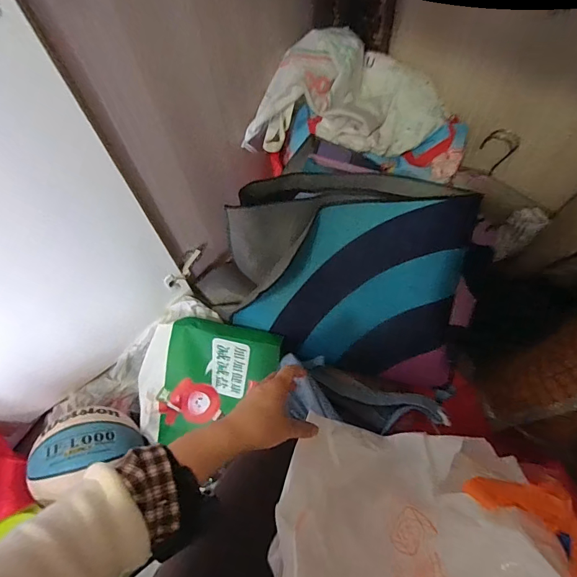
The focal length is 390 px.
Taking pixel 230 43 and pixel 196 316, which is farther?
pixel 196 316

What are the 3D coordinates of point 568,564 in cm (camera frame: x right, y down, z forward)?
(26.3, 25.9, 37.0)

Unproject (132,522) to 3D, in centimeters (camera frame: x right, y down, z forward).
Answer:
(-12.1, 18.1, 30.6)

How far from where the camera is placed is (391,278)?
79.7 centimetres

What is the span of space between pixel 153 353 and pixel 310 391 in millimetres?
380

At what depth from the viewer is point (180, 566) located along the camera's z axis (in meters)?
0.411

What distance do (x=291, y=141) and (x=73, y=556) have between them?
0.833 meters

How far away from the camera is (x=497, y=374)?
810 mm

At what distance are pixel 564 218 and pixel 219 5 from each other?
77.9 centimetres

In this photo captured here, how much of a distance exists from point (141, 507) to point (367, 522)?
284mm

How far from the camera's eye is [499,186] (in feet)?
3.124

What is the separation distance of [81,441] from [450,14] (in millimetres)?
1105

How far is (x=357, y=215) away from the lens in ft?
2.581

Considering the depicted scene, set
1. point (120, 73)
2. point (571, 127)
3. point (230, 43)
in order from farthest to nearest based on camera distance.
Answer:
1. point (571, 127)
2. point (230, 43)
3. point (120, 73)

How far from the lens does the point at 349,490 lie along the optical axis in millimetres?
491

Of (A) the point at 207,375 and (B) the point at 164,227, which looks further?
(A) the point at 207,375

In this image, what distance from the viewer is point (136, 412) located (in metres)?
0.912

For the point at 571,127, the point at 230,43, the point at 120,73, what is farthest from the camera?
the point at 571,127

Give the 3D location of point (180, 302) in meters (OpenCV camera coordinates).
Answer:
(-0.258, 0.033, 0.941)

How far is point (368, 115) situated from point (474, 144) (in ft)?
0.859

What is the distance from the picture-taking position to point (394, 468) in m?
0.525

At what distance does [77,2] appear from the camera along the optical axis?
48.9cm
